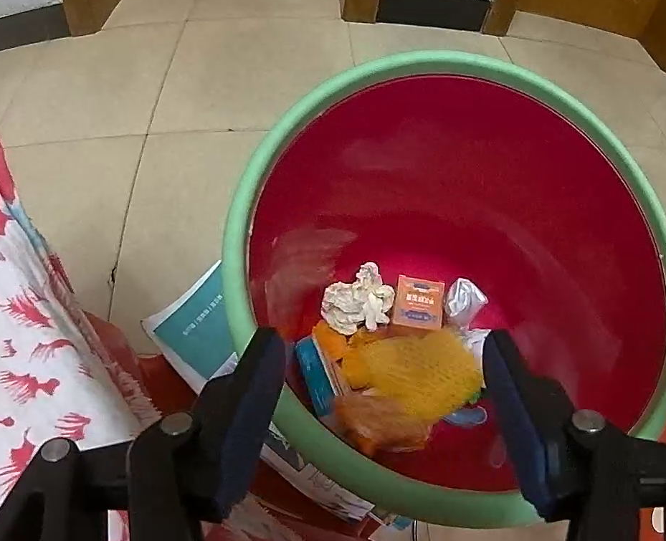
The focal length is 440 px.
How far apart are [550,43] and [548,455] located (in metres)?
1.571

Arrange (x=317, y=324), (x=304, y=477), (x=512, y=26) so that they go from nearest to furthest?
1. (x=304, y=477)
2. (x=317, y=324)
3. (x=512, y=26)

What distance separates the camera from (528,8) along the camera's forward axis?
1293 millimetres

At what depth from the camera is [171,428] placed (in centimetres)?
8.0

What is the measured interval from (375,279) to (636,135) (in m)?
1.148

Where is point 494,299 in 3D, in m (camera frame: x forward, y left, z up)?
(0.396, -0.150, -0.029)

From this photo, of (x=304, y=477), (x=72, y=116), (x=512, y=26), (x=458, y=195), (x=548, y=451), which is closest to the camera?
(x=548, y=451)

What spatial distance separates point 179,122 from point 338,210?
0.761 metres

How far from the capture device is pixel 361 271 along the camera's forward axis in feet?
1.314

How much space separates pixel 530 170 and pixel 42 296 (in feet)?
0.958

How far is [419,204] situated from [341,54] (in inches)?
35.72

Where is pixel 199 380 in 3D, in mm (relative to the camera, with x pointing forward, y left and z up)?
(399, 128, -105)

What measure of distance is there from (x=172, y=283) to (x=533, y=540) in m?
0.758

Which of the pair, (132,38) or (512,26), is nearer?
(132,38)

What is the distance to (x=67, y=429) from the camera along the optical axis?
0.410 feet

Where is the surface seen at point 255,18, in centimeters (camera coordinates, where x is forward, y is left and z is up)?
(113.7, 24.9, 72.9)

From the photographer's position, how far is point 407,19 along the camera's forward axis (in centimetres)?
116.3

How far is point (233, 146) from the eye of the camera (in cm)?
90.2

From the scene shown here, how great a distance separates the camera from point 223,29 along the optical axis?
110.7cm

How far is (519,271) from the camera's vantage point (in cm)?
34.7

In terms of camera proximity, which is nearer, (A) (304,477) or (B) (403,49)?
(A) (304,477)

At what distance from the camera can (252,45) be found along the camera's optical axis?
1.074m

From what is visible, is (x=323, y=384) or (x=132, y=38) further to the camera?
(x=132, y=38)
